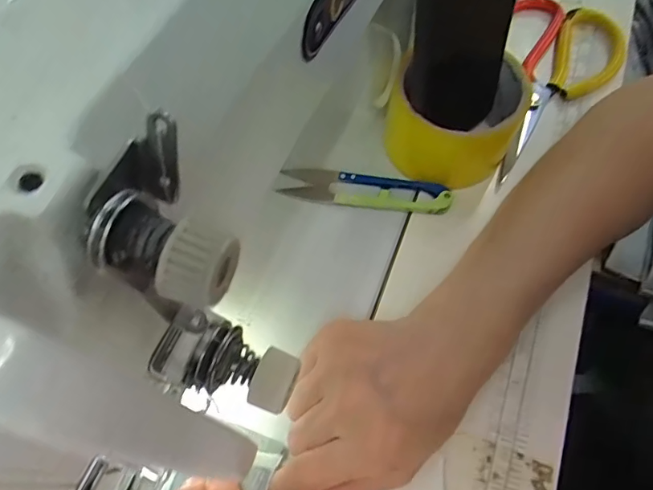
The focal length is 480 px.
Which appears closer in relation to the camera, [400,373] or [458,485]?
[400,373]

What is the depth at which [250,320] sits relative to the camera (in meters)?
0.291

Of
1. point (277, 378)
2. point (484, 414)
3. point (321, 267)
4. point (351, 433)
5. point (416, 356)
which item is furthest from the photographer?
point (321, 267)

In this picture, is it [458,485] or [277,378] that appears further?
[458,485]

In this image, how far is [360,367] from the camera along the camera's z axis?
0.224 metres

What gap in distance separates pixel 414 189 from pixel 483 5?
0.388 feet

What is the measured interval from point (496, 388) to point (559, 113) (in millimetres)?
218

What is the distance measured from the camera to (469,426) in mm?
264

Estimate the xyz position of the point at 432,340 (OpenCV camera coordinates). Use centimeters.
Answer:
(5.4, 4.9, 24.6)

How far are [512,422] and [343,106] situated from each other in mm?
233

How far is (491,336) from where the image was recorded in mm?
252

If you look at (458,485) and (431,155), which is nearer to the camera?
(458,485)

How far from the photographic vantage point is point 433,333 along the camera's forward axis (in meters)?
0.250

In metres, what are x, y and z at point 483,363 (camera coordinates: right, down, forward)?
(0.081, 0.061, 0.246)

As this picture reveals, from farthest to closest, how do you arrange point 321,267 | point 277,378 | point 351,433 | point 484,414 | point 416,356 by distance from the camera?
1. point 321,267
2. point 484,414
3. point 416,356
4. point 351,433
5. point 277,378

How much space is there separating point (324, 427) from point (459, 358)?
0.247 feet

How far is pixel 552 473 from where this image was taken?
253mm

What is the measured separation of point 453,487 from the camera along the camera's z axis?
0.251 m

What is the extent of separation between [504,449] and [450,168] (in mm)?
171

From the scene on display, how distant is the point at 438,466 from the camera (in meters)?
0.255

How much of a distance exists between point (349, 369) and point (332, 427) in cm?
2.7

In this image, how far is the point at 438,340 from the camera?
0.247m

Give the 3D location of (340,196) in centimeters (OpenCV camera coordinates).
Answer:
(1.0, -3.3, 32.9)
